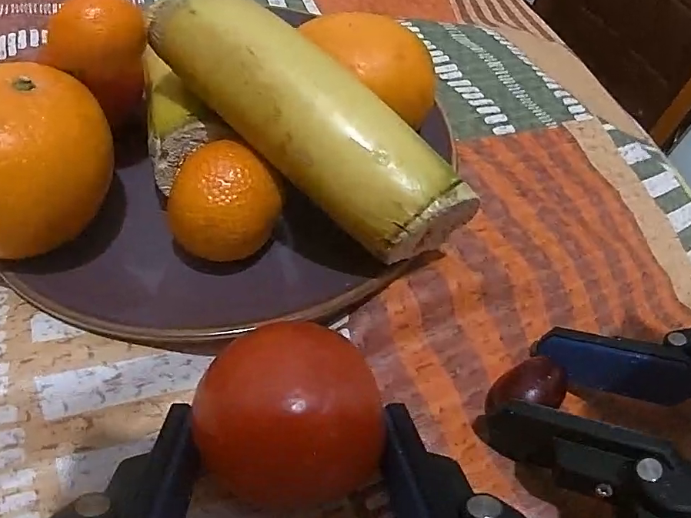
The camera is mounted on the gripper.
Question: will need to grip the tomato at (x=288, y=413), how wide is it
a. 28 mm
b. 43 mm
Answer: b. 43 mm

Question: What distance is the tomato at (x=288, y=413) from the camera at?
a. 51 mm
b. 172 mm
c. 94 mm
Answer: c. 94 mm

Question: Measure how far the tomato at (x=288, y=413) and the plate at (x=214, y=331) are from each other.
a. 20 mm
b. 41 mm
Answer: b. 41 mm

